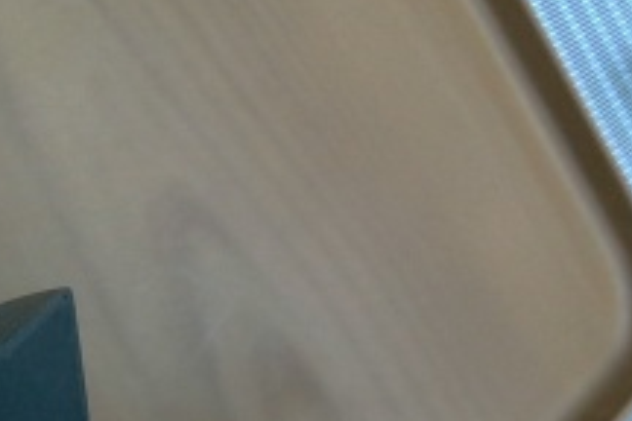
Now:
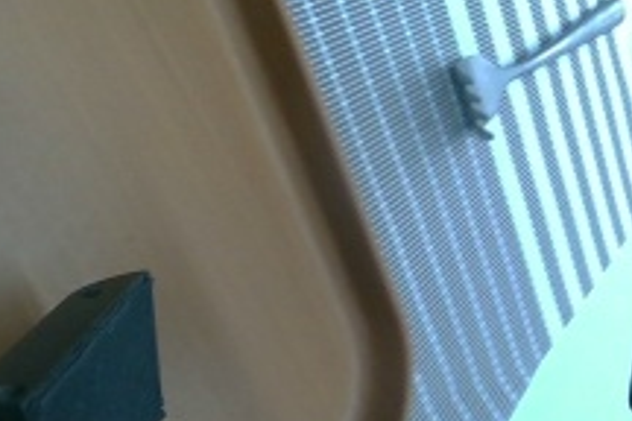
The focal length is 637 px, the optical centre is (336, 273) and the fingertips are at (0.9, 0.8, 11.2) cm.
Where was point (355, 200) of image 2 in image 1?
[605, 151]
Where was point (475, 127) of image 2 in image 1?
out of view
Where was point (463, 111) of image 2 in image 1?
out of view
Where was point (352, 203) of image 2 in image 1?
[607, 159]
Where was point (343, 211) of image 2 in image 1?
[597, 162]
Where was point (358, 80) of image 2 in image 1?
[587, 64]
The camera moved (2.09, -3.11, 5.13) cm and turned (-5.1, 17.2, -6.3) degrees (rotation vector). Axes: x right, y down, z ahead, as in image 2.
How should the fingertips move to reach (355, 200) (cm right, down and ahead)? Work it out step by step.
Same point in image 1: (605, 151)
Lens distortion: small
Corrected for the turn = (605, 151) rotated by (5.1, -17.2, 6.3) degrees = (416, 121)
Shift in y = 121 - 200 = -79 px
Pixels from centre = 121 - 273 = -152 px
Depth = (focal length × move down - pixels from centre × move ahead) / shift = (637 × (-3.11) - (-152) × 5.13) / (-79) = (-1981.07 - (-779.76)) / (-79) = -1201.31 / (-79) = 15.2 cm
Right of the camera = (x - centre x) × depth / focal length = (355 - 336) × 15.2 / 637 = 0.5 cm
Down from the camera = (y - centre y) × depth / focal length = (200 - 273) × 15.2 / 637 = -1.7 cm
From the fingertips = (right, down, depth) - fingertips = (0.5, -1.7, 15.2) - (0.9, 0.8, 11.2) = (-0.4, -2.5, 4.0) cm
Between the fingers? no
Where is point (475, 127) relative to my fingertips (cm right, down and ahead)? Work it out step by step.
Same point in image 1: out of view, so can't triangulate
Estimated depth ≈ 20.8 cm
Right of the camera = (x - centre x) × depth / focal length = (475 - 336) × 20.8 / 637 = 4.5 cm
Down from the camera = (y - centre y) × depth / focal length = (127 - 273) × 20.8 / 637 = -4.8 cm
From the fingertips = (right, down, depth) - fingertips = (4.5, -4.8, 20.8) - (0.9, 0.8, 11.2) = (3.6, -5.6, 9.6) cm
Between the fingers? no
